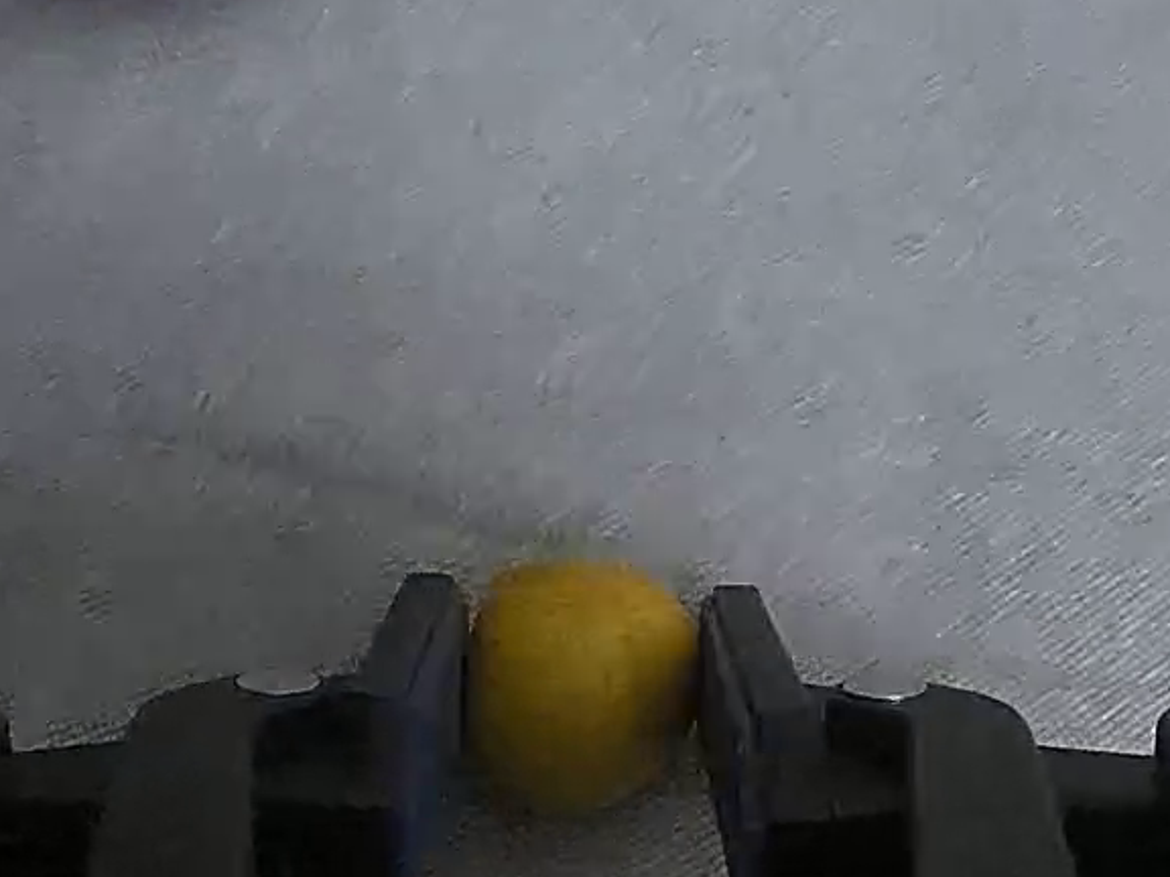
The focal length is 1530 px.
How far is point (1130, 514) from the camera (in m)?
0.185
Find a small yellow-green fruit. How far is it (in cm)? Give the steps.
Pixel: (581, 664)
Endpoints: (581, 561), (581, 813)
Span in pixels = 813 - 561 = 252 px
Physical span: about 2.2 cm
Distance = focal length * physical span / span in pixels = 1530 * 2.2 / 252 = 13.4 cm
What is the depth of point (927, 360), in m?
0.199
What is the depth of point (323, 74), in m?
0.227
